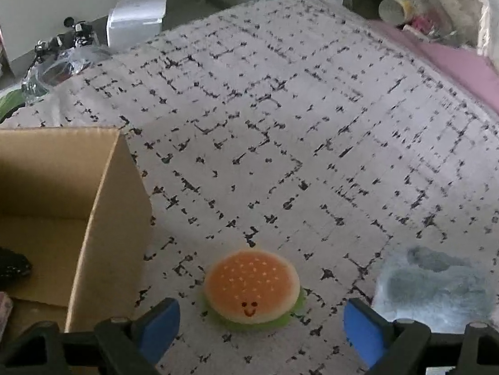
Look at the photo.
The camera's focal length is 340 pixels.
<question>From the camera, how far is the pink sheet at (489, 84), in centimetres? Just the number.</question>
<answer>43</answer>
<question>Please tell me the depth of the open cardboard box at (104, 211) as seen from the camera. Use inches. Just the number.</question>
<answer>6</answer>
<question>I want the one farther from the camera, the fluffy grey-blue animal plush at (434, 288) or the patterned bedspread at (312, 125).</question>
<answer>patterned bedspread</answer>
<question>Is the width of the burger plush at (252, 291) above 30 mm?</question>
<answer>yep</answer>
